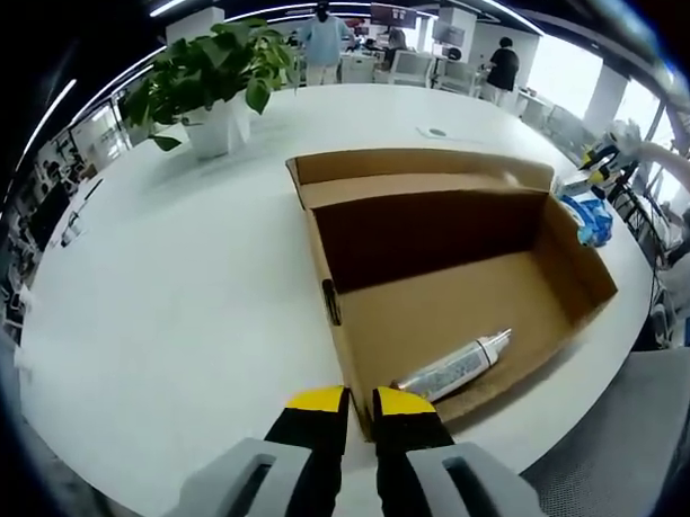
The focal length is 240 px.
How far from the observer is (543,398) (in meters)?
0.147

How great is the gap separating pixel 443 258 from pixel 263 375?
0.721 feet

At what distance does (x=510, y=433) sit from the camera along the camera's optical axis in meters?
0.134

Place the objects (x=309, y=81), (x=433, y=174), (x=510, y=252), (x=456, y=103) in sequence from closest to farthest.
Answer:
(x=510, y=252), (x=433, y=174), (x=456, y=103), (x=309, y=81)

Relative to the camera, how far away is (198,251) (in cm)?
26.5

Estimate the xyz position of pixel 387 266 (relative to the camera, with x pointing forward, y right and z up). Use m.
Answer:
(0.236, 0.042, -0.008)

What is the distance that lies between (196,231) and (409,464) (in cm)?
34.6

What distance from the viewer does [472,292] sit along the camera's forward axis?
0.733 feet

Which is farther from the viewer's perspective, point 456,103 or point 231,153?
point 456,103

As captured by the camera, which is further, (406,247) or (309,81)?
(309,81)

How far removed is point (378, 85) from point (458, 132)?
1.734ft

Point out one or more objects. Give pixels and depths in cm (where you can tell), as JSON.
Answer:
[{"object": "potted plant", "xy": [210, 80]}, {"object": "lid", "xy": [413, 167], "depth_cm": 32.3}, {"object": "white table", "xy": [170, 311], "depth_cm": 21.5}, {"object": "blue packet", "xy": [590, 219]}, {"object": "open cardboard shoe box", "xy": [554, 255], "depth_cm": 21.6}]

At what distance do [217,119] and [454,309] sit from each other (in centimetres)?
49.4

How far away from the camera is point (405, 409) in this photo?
7.8cm

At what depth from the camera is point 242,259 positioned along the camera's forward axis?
0.838 ft

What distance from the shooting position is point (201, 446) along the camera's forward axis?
13.4cm

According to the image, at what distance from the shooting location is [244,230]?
0.283 m

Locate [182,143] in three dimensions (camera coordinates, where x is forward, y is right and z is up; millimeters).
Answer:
(515, -480, 346)
